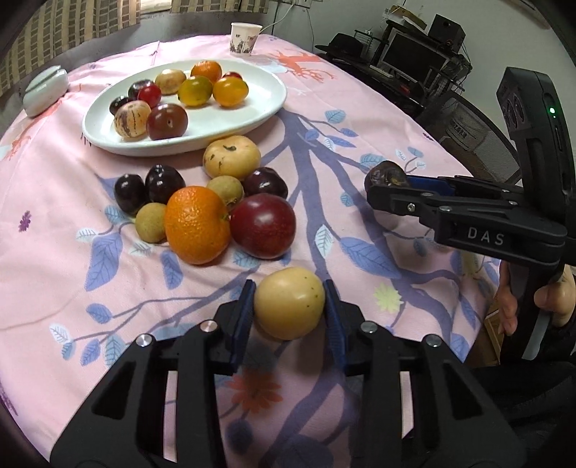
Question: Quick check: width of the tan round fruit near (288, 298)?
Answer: 1.3 inches

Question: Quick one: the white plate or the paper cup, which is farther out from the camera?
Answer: the paper cup

